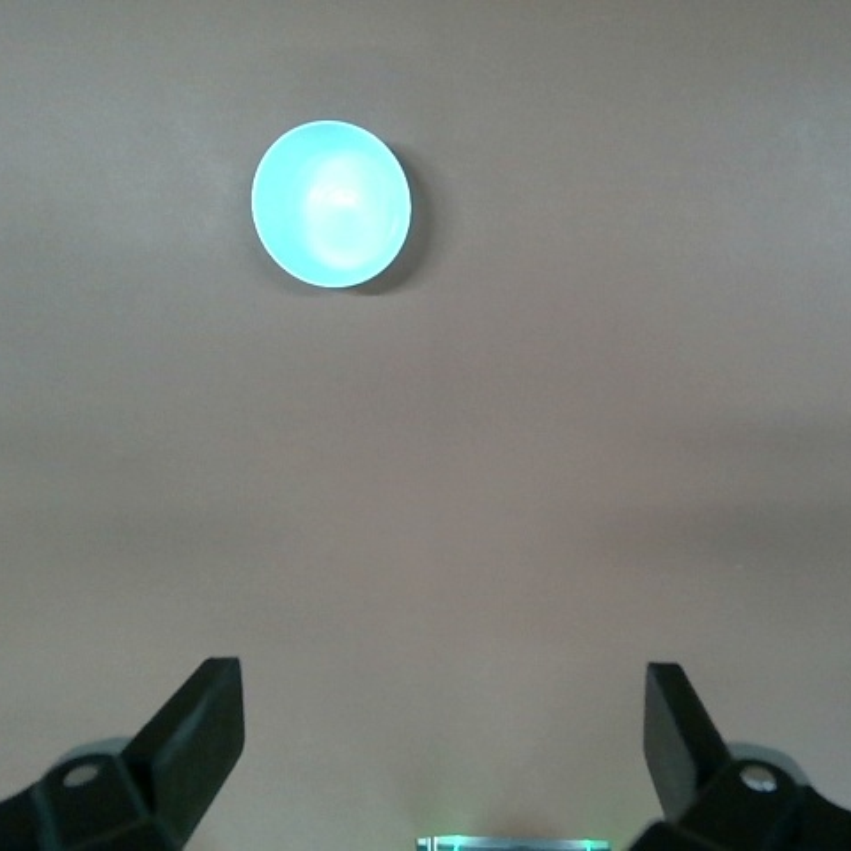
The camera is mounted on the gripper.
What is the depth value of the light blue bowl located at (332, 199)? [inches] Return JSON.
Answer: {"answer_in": 21.4}
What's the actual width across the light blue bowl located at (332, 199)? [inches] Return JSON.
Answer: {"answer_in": 4.7}
